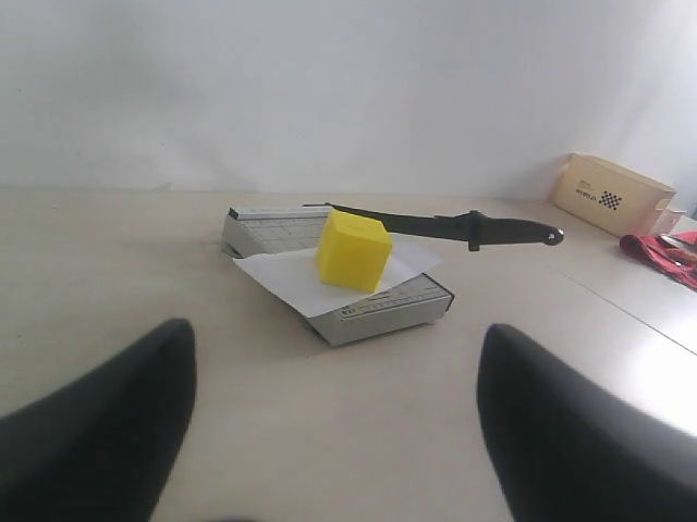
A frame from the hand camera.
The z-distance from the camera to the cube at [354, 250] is 53 centimetres.
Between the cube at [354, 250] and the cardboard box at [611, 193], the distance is 108 centimetres.
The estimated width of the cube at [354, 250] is 8 centimetres.
